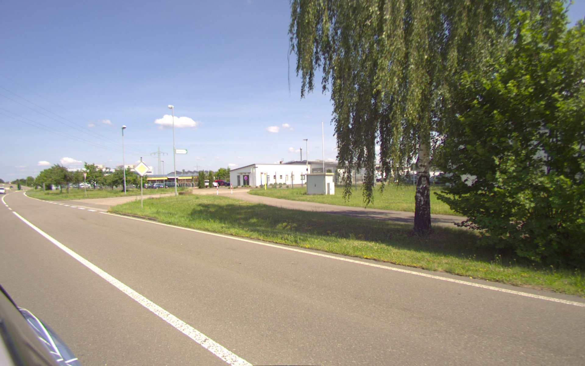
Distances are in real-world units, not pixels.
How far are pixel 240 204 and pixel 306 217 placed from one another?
22.7 feet

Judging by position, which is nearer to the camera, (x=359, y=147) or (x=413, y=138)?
(x=413, y=138)

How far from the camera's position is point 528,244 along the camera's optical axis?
572 cm

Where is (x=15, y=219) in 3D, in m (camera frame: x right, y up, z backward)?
(-13.86, -1.84, -15.45)

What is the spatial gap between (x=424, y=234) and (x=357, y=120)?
3852 mm

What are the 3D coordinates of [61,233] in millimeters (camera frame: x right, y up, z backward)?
(-7538, -1661, -10122)

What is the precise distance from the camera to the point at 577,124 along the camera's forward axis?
16.5 ft

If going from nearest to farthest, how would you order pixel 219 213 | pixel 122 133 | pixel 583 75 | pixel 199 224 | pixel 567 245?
1. pixel 583 75
2. pixel 567 245
3. pixel 199 224
4. pixel 219 213
5. pixel 122 133

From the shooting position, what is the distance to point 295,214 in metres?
12.8

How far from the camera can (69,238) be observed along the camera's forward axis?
8994 mm

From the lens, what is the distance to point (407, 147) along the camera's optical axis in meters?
9.28

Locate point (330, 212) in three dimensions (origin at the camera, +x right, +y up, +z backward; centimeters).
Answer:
(198, -135, -1410)

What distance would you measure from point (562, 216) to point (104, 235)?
11623 millimetres

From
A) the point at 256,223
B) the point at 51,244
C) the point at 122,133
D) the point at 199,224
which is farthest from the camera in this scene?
the point at 122,133

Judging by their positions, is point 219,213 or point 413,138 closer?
point 413,138

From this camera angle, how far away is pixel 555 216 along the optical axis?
6041 mm

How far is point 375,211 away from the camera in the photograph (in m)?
13.5

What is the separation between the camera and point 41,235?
32.5 ft

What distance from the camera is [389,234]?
8.93m

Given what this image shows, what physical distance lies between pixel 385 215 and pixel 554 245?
20.7 feet

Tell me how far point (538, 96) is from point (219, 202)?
16447mm

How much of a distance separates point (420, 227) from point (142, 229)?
902cm

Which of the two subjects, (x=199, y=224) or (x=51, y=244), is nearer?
(x=51, y=244)
